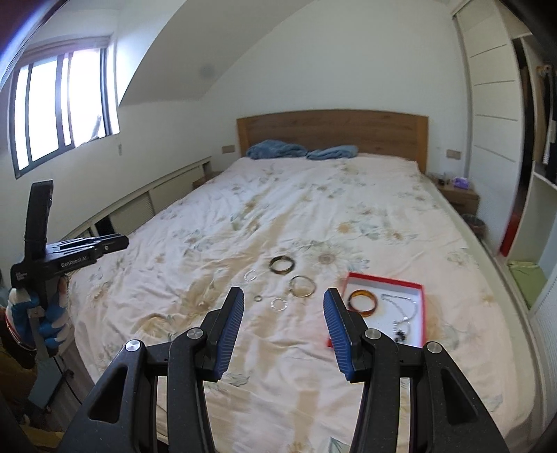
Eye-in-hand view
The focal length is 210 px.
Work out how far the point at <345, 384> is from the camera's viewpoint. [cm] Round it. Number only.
31
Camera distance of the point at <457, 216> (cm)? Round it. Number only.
88
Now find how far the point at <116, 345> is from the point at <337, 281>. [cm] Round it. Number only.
63
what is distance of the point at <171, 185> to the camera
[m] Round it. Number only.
1.84
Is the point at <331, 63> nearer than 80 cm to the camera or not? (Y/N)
N.
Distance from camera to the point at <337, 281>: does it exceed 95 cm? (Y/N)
N.
